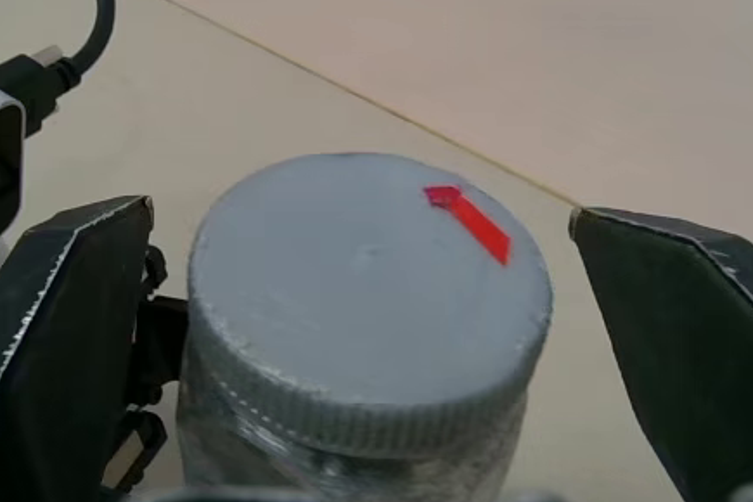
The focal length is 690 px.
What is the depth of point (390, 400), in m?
0.073
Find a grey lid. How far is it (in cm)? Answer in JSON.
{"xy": [357, 322], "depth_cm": 7.9}
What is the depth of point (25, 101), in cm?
16.4
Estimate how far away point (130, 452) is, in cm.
17.7
